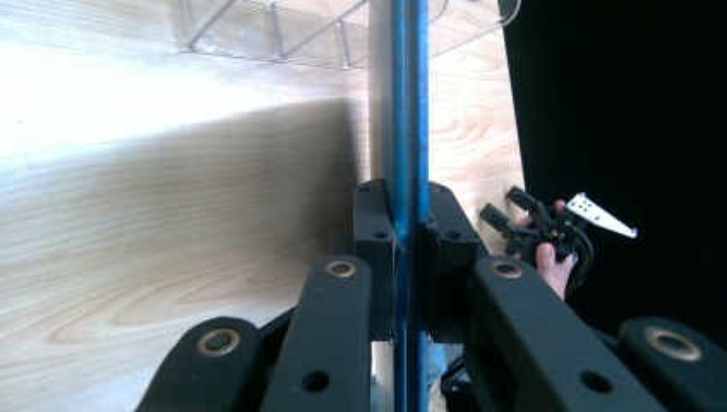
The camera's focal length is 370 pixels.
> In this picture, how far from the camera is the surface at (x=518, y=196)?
I'd say 59.5 cm.
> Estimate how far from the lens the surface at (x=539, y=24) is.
About 129.1 cm from the camera.
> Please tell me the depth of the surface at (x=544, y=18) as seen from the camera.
Estimated at 127.7 cm.
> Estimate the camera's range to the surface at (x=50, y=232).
Estimated at 20.3 cm.
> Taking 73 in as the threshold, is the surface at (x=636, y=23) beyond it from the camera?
Nope
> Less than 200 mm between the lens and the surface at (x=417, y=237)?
Yep
